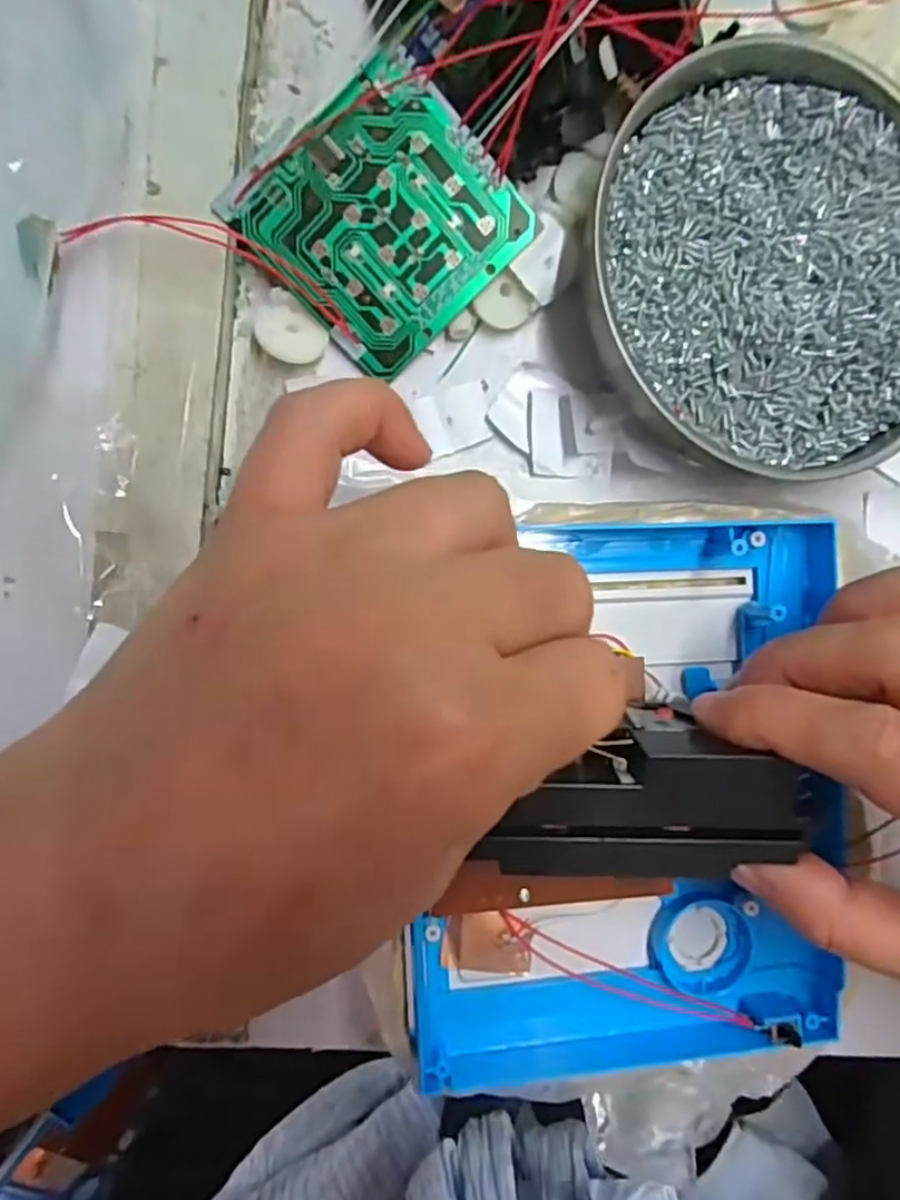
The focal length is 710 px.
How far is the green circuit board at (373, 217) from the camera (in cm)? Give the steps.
Edge pixels: (305, 123), (472, 303)
Real size ≈ 7.6 cm
Size in the image = √((472 − 305)² + (303 − 123)²) = 246 px
Depth = focal length × real size / size in the image = 710 × 7.6 / 246 = 21.9 cm
